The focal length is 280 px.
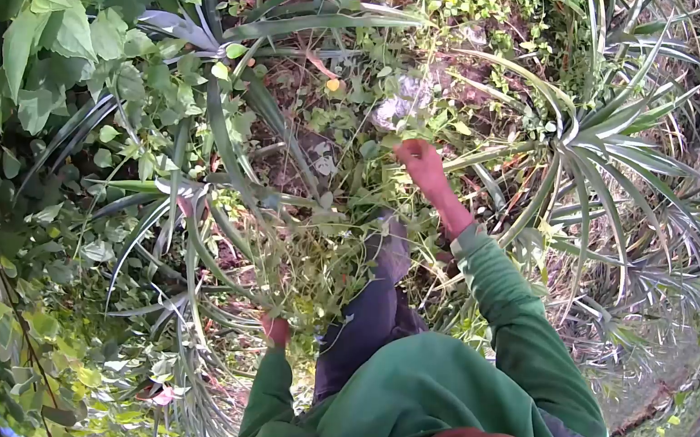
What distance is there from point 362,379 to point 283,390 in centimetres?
37.4

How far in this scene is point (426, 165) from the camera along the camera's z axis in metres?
0.481

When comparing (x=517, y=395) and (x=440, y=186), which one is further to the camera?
(x=440, y=186)

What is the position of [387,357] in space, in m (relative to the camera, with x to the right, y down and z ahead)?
(0.038, 0.147, 0.265)

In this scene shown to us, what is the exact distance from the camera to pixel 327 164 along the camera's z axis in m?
0.674

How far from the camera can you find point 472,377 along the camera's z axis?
21.6 cm

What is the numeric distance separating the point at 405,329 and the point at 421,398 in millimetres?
448

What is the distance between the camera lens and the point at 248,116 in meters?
0.651

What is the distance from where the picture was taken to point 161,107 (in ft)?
1.734

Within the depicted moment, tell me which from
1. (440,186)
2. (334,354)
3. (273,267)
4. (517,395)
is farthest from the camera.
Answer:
(273,267)

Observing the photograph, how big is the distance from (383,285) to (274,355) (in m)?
0.291

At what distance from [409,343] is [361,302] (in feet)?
0.997

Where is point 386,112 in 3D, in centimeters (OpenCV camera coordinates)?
(9.8, -28.8, 71.2)

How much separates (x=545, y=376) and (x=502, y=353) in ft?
0.328

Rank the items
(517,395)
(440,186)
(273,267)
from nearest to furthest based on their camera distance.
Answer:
(517,395) < (440,186) < (273,267)

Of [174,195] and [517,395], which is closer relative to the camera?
[517,395]

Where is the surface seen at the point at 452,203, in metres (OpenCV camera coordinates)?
(0.175, -0.024, 0.454)

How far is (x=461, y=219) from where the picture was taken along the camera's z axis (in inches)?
17.53

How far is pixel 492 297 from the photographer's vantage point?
1.271 ft

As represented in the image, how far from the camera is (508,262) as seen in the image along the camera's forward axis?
1.270ft

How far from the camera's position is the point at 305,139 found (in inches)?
34.57

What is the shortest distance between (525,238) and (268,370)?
33.30 inches
